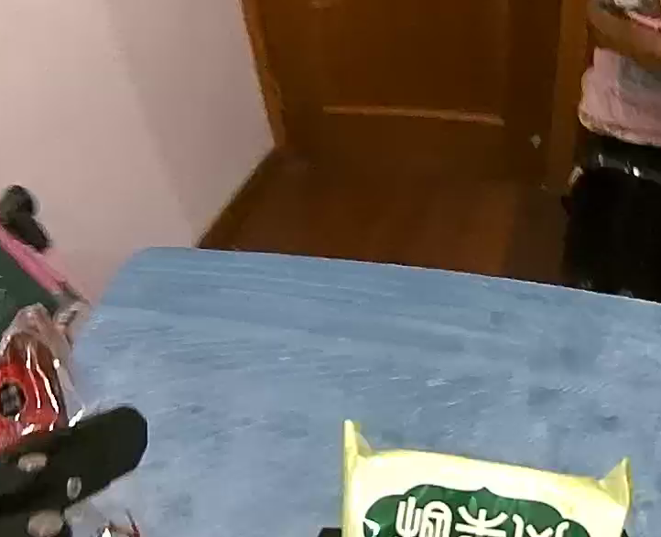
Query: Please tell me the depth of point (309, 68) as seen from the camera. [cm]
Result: About 158 cm
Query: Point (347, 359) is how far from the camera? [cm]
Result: About 40 cm
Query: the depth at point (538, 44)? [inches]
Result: About 49 in
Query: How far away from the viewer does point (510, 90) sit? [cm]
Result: About 138 cm
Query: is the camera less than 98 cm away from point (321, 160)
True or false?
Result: False
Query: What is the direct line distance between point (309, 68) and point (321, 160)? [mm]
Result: About 330 mm
